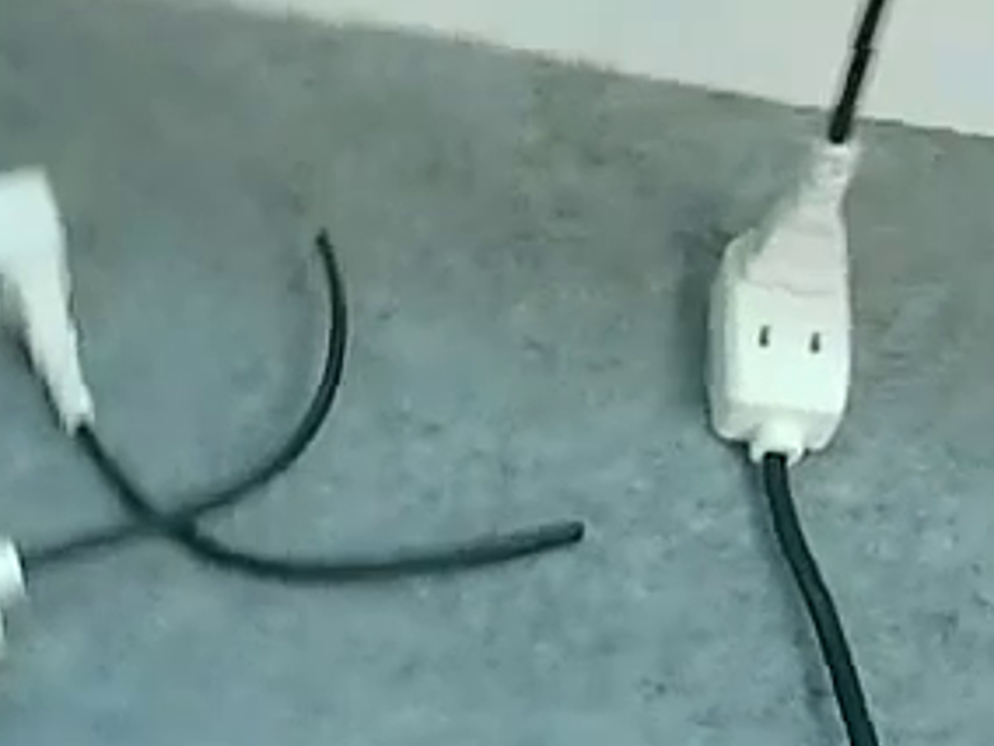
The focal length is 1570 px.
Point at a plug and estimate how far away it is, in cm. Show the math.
Location: (782, 281)
Opposite edges: (713, 298), (850, 302)
Apparent span = sqrt((850 - 713)^2 + (302 - 298)^2) = 137 px
Real span ≈ 3.3 cm
Depth = focal length * real span / apparent span = 1570 * 3.3 / 137 = 37.8 cm
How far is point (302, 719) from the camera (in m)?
0.327
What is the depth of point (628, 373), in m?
0.393
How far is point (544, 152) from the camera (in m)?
0.436
